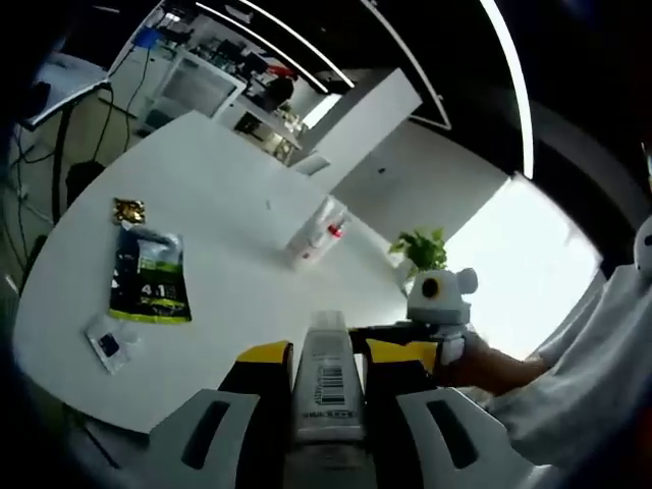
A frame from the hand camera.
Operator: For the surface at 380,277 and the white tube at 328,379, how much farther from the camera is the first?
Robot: About 88.6 centimetres
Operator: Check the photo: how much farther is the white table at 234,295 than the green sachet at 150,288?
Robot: About 11.6 centimetres
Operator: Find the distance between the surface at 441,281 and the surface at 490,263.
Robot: About 262.1 centimetres
